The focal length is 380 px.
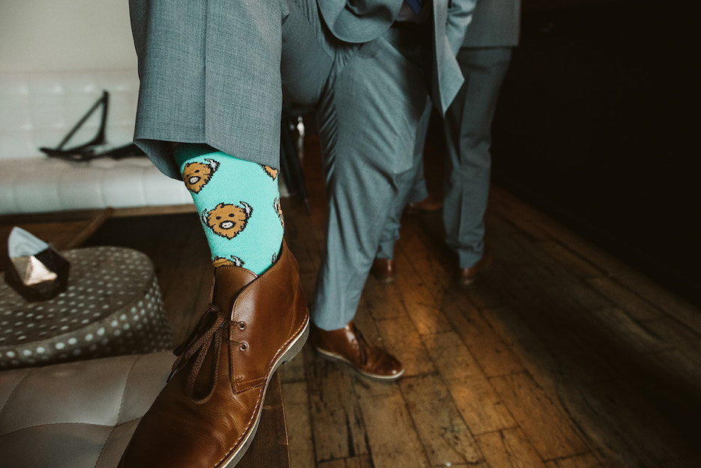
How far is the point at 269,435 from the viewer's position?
476mm

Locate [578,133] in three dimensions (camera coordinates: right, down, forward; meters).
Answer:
(1.04, -0.46, 1.77)

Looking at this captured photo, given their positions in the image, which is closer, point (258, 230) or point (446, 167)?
point (258, 230)

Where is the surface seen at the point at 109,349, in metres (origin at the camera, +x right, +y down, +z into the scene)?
(-0.52, 0.25, 0.79)

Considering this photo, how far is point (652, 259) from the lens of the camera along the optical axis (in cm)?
148

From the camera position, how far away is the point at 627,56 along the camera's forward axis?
1.51 m

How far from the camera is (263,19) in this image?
1.52 feet

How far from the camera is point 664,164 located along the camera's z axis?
55.3 inches

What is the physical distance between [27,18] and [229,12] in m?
2.64

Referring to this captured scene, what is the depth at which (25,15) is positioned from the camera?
2147 mm

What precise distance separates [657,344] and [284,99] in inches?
50.9

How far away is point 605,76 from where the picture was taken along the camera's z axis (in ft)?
5.29

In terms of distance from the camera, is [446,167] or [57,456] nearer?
[57,456]

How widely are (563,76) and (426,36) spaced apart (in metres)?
1.36

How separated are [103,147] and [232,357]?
2125mm

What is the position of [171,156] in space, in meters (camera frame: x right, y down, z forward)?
(-0.23, -0.10, 0.48)

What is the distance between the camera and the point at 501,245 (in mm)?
1742

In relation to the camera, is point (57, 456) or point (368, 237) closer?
point (57, 456)

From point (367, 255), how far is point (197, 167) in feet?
1.70

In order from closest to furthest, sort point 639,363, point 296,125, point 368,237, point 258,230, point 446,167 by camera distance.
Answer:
point 258,230
point 368,237
point 639,363
point 446,167
point 296,125

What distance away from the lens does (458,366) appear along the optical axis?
1.08m

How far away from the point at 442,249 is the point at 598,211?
70 centimetres

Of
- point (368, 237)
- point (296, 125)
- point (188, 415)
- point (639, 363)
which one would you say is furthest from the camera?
point (296, 125)
